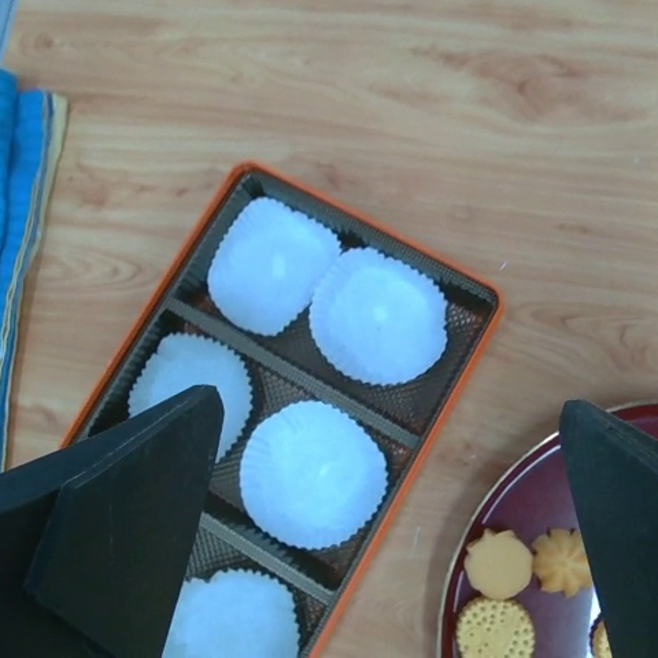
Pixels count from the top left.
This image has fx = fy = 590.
Which half of the photo should I crop off to remove the part of the dark red round plate at 527,506, left or right?
(A) left
(B) right
B
Moving the golden cookie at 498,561 away from the photo's centre by pushing: which side is the pusher on, left or right?
(A) left
(B) right
A
